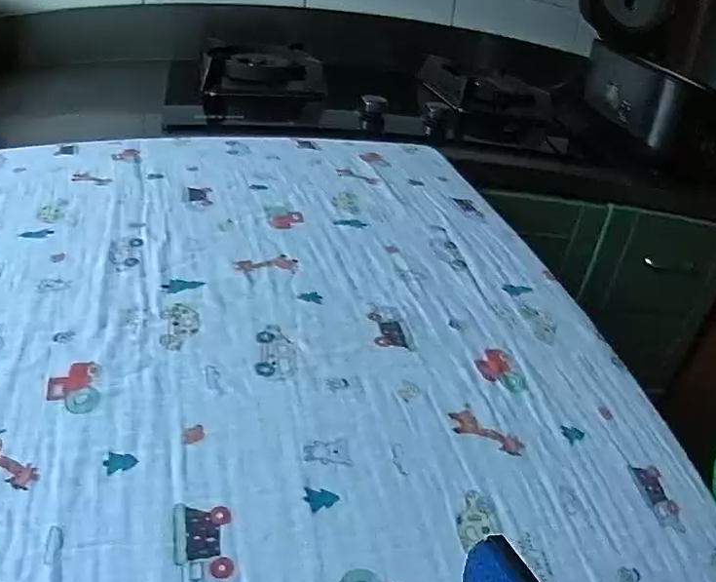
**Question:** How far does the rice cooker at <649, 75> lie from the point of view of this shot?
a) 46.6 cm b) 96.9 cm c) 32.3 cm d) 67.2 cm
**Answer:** b

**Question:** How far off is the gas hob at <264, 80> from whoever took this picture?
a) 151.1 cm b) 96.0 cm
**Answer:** b

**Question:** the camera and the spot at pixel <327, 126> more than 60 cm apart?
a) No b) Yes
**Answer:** b

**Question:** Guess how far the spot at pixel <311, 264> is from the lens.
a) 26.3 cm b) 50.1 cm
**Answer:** b

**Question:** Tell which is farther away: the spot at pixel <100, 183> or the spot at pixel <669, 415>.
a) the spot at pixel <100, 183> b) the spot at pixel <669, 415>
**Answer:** b

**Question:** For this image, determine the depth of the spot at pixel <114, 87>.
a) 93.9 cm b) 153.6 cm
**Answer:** a

